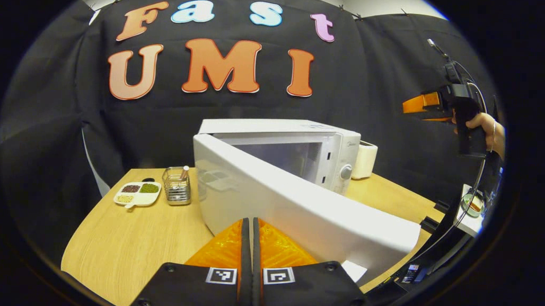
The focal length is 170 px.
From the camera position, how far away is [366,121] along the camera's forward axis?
42.81 inches

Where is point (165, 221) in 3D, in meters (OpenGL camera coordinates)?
(-0.272, -0.209, -0.347)

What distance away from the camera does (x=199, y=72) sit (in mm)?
625

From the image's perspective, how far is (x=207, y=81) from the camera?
655 millimetres

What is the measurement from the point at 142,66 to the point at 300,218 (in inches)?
34.97

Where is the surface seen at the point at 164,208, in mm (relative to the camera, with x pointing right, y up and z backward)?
(-311, -191, -400)

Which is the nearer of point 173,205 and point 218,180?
point 218,180

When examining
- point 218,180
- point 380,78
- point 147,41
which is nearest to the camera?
point 218,180

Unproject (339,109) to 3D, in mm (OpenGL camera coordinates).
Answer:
(427, 299, -975)

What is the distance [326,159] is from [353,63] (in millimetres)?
980

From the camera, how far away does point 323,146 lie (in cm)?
41.6

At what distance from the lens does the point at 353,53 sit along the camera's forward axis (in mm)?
912

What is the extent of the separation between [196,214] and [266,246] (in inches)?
15.35

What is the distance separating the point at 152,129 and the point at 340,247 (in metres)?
0.85

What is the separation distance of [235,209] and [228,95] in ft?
2.17

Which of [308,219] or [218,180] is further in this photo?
[218,180]

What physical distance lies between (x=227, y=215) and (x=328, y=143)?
311 mm

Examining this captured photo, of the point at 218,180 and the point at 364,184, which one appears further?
the point at 364,184

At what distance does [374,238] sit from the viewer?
78 mm

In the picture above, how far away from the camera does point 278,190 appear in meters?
0.14

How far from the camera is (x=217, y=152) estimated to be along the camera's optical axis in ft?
0.71

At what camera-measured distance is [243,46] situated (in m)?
0.66

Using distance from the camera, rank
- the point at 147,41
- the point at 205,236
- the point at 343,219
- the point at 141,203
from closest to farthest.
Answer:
the point at 343,219 → the point at 205,236 → the point at 141,203 → the point at 147,41
